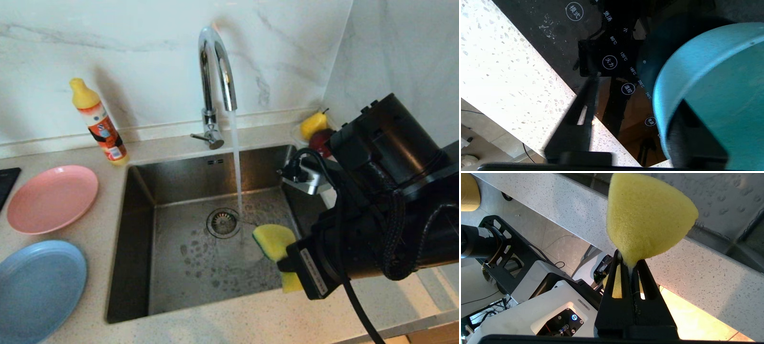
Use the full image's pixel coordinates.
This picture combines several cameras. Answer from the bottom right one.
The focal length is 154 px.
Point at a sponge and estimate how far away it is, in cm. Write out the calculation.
Pixel: (648, 217)
Endpoints: (607, 232), (677, 189)
Size in the image = √((677 - 607)² + (232 - 189)²) = 82 px
True size ≈ 4.9 cm
Depth = focal length · true size / size in the image = 154 · 4.9 / 82 = 9.2 cm
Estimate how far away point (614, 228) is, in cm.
9.6
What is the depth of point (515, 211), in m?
1.663
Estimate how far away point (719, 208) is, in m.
0.393
